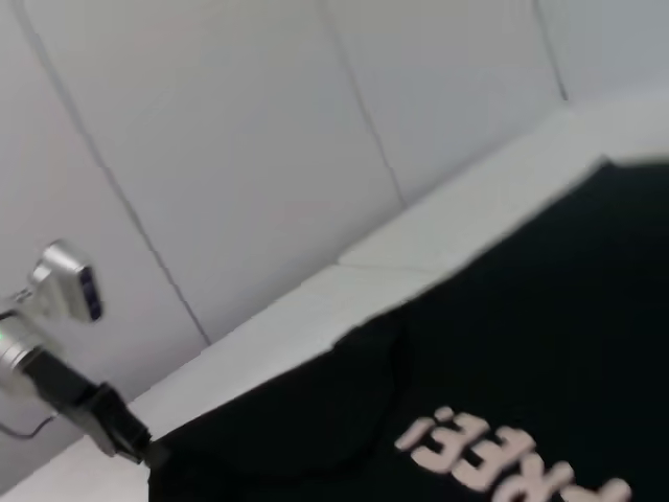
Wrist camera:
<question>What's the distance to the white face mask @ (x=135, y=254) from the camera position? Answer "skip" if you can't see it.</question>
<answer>skip</answer>
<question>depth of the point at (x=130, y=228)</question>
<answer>855 mm.</answer>
